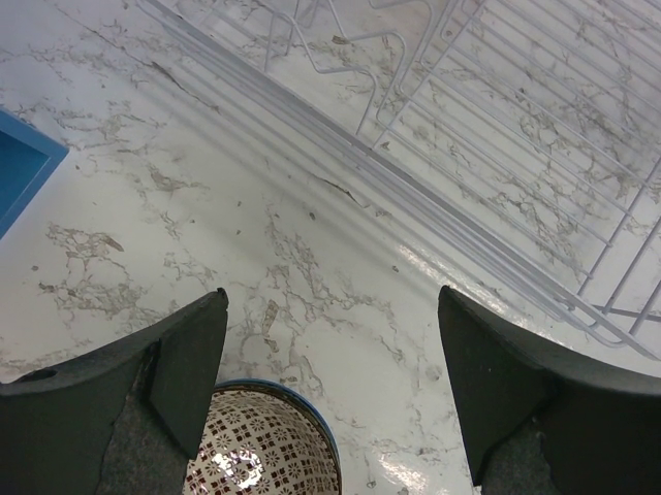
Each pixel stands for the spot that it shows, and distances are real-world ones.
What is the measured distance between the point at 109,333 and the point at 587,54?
1.517ft

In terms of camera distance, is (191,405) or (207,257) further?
(207,257)

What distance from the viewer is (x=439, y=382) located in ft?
1.027

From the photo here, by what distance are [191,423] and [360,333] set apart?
8.32 inches

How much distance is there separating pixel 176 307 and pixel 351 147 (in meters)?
0.188

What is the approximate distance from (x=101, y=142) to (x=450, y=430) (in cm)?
35.8

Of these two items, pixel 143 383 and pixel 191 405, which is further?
pixel 191 405

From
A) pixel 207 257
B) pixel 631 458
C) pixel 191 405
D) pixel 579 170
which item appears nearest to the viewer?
pixel 631 458

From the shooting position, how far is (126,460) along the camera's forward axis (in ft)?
0.259

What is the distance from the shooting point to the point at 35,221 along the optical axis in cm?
31.4

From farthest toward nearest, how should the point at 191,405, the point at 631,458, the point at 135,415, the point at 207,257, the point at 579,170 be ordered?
the point at 579,170 → the point at 207,257 → the point at 191,405 → the point at 135,415 → the point at 631,458

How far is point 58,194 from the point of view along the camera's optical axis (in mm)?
318

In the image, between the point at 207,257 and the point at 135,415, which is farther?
the point at 207,257

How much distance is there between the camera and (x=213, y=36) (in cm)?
34.0

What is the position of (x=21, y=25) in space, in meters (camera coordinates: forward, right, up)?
(0.334, -0.262, 0.186)

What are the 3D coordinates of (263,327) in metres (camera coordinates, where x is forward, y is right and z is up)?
(0.312, -0.056, -0.061)

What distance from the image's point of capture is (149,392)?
0.289 ft

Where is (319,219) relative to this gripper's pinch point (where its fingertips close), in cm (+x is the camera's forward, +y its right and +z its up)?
(17.5, -1.2, 4.2)

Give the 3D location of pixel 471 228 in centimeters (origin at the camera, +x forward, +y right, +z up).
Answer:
(32.9, 11.0, 1.7)

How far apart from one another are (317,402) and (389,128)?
0.742 feet

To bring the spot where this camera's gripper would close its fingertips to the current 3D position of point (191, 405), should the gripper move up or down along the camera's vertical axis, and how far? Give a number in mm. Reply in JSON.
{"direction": "down", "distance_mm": 25}

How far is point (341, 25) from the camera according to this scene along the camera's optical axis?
0.346m

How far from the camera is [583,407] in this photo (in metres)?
0.062

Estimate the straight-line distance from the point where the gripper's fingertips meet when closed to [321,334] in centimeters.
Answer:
17.1

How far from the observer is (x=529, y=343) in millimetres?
93

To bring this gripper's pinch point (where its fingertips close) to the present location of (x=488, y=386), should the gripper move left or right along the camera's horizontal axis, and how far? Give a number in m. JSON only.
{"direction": "right", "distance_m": 0.040}

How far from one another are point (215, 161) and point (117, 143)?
0.081 meters
